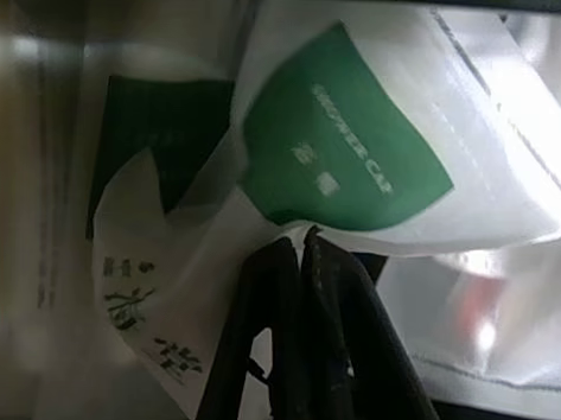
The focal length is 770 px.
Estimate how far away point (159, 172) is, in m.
0.135
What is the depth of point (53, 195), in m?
0.137
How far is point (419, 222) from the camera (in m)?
0.122
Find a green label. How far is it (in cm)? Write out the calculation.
Position in the image: (344, 167)
Endpoints: (271, 77), (379, 228)
Size in the image = sqrt((379 - 271)^2 + (228 - 77)^2) = 186 px
True size: about 2.9 cm
Distance from the camera = focal length * true size / size in the image = 770 * 2.9 / 186 = 12.0 cm
